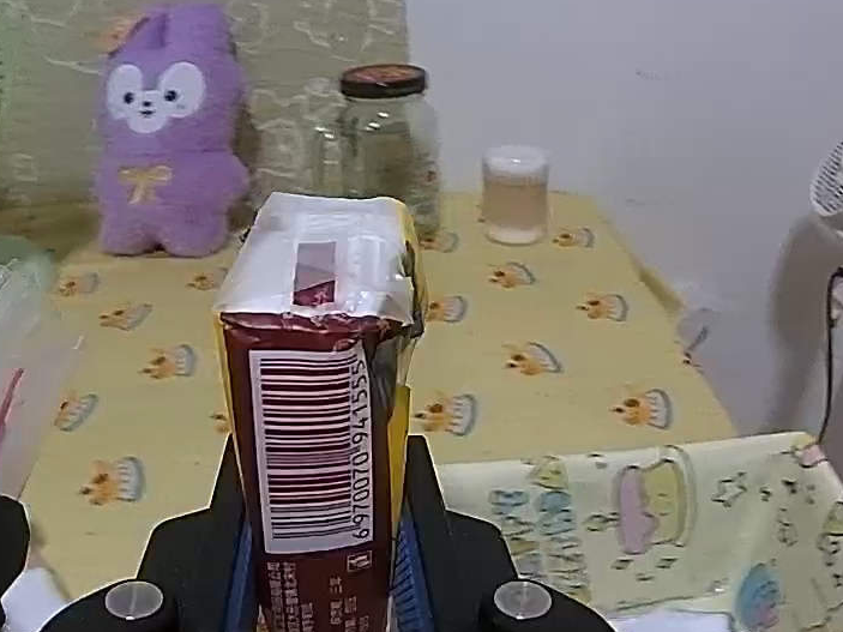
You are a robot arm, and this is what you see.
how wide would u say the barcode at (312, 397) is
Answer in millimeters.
14 millimeters

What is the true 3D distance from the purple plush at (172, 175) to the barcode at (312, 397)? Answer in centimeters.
55.2 centimeters

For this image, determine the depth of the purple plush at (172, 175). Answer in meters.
0.614 meters

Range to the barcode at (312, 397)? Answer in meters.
0.086 meters

